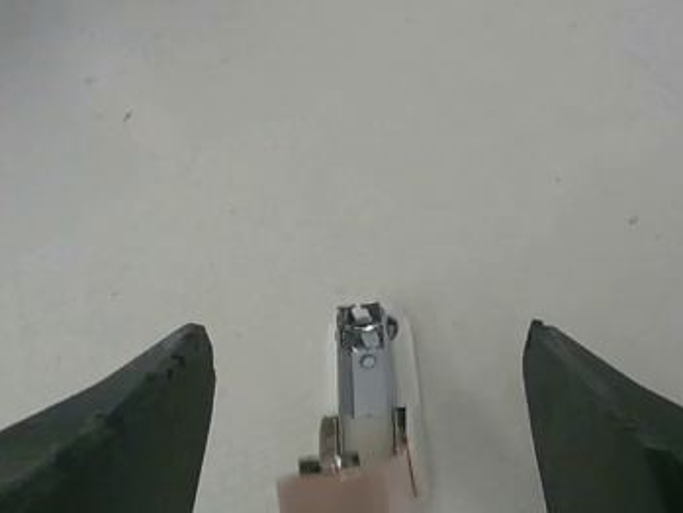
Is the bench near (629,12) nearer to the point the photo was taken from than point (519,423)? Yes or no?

no

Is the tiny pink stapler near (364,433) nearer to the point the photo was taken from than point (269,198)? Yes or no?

yes

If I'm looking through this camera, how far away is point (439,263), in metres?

0.250 m

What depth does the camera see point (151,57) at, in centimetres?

34.4 cm

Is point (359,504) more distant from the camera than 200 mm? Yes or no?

no

